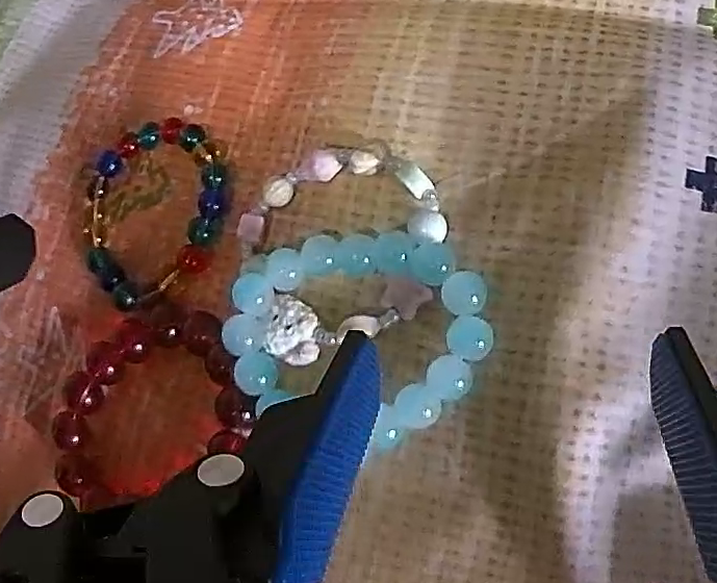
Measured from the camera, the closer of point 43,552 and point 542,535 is point 43,552.
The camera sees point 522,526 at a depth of 0.144 metres.
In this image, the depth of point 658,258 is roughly 0.148 metres.
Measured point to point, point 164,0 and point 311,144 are 0.108 metres apart.
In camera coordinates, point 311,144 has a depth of 0.193 metres.
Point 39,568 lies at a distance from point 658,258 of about 0.148 metres.
